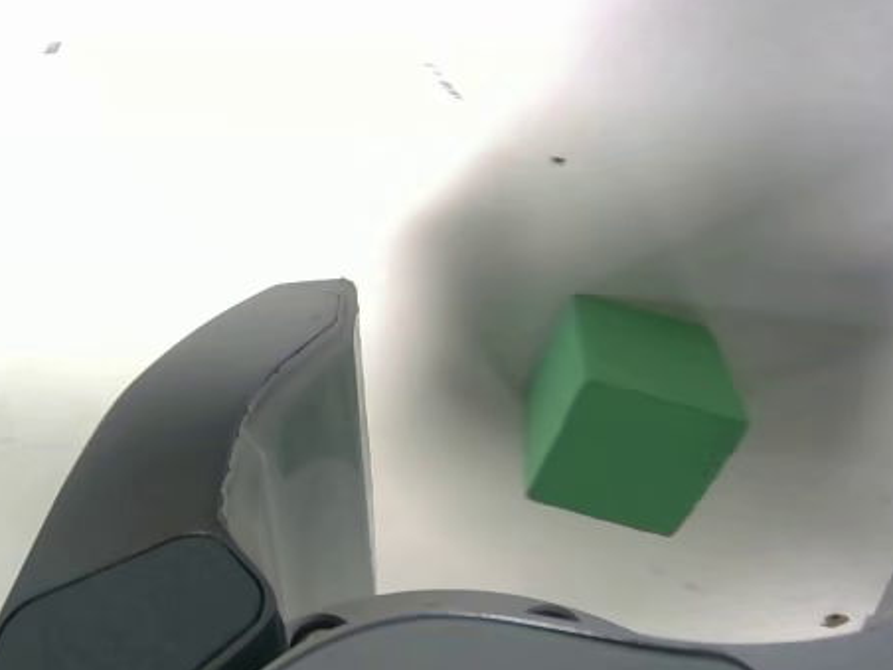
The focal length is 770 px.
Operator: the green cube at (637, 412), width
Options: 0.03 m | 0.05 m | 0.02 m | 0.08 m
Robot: 0.05 m
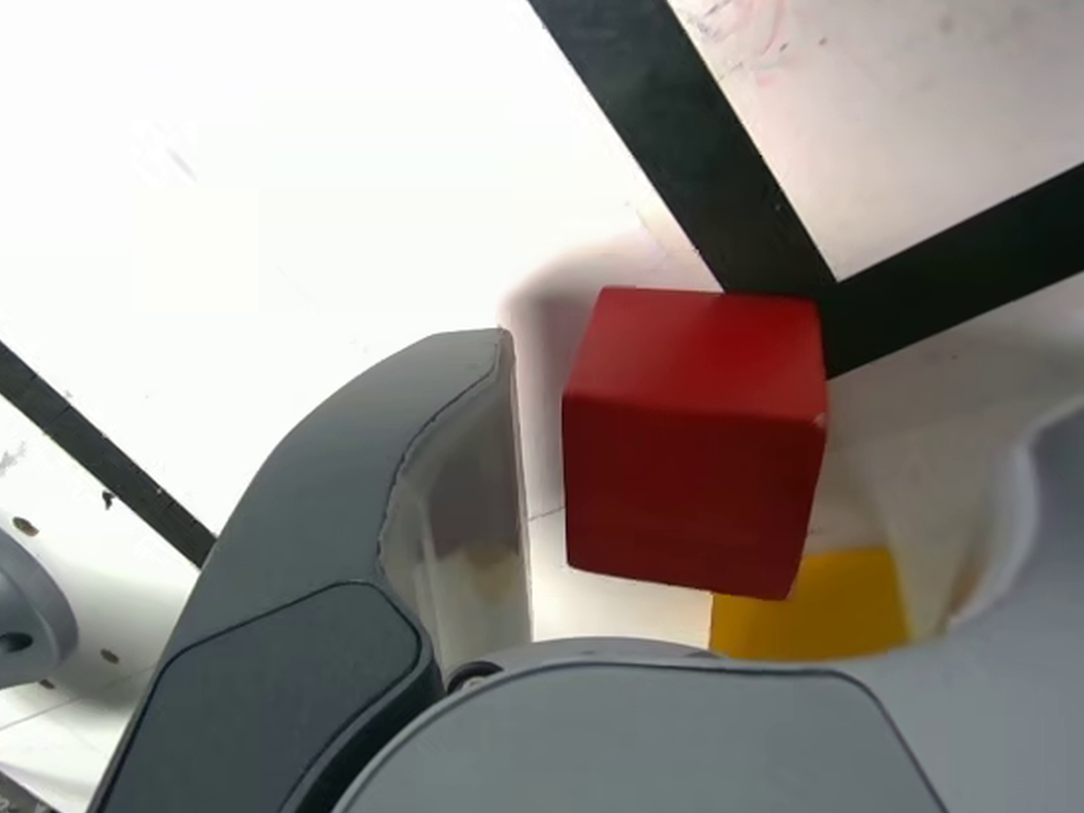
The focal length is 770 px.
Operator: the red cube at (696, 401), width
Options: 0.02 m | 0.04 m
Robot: 0.04 m
